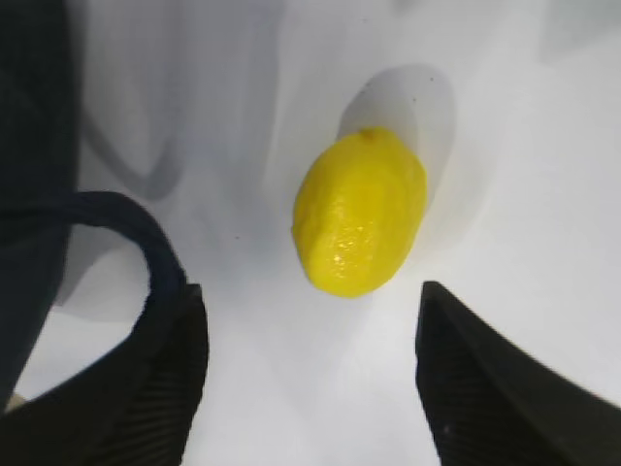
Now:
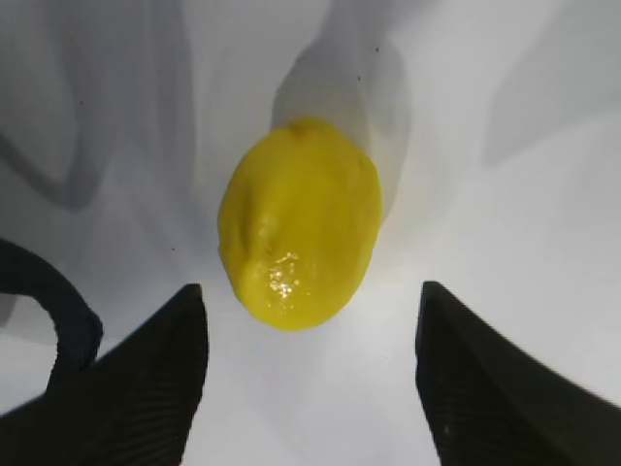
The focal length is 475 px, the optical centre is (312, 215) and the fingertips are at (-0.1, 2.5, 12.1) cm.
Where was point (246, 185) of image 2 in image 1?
[326, 174]
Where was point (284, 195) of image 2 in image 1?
[356, 183]
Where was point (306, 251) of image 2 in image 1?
[370, 227]
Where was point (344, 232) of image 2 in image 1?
[398, 215]
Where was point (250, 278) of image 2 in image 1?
[320, 248]
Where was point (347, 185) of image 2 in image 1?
[403, 178]
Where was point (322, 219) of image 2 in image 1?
[383, 203]
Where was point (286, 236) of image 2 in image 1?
[355, 214]
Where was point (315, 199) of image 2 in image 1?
[379, 187]
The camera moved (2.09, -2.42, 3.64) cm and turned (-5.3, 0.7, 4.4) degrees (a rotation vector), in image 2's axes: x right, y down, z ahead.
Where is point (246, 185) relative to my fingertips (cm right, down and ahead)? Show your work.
Match in image 1: (326, 174)
Lens distortion: small
Without the rotation = (326, 174) rotated by (5.3, -0.7, -4.4) degrees = (315, 129)
Parallax in x = 315 − 246 = 69 px
Pixels from centre = 315 − 312 = 3 px
Depth = (focal length × move right − pixels from centre × move ahead) / parallax = (475 × 2.09 − 3 × 3.64) / 69 = (992.75 − 10.92) / 69 = 981.83 / 69 = 14.2 cm
Right of the camera = (x − centre x) × depth / focal length = (246 − 312) × 14.2 / 475 = -2.0 cm
Down from the camera = (y − centre y) × depth / focal length = (185 − 215) × 14.2 / 475 = -0.9 cm
Offset = (right, down, depth) − fingertips = (-2.0, -0.9, 14.2) − (-0.1, 2.5, 12.1) = (-1.9, -3.4, 2.1) cm
Between the fingers? no
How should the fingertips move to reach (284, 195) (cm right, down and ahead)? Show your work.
Match in image 1: (356, 183)
Lens distortion: small
Without the rotation = (356, 183) rotated by (5.3, -0.7, -4.4) degrees = (346, 135)
Parallax in x = 346 − 284 = 62 px
Pixels from centre = 346 − 312 = 34 px
Depth = (focal length × move right − pixels from centre × move ahead) / parallax = (475 × 2.09 − 34 × 3.64) / 62 = (992.75 − 123.76) / 62 = 868.99 / 62 = 14.0 cm
Right of the camera = (x − centre x) × depth / focal length = (284 − 312) × 14.0 / 475 = -0.8 cm
Down from the camera = (y − centre y) × depth / focal length = (195 − 215) × 14.0 / 475 = -0.6 cm
Offset = (right, down, depth) − fingertips = (-0.8, -0.6, 14.0) − (-0.1, 2.5, 12.1) = (-0.7, -3.1, 1.9) cm
Between the fingers? no
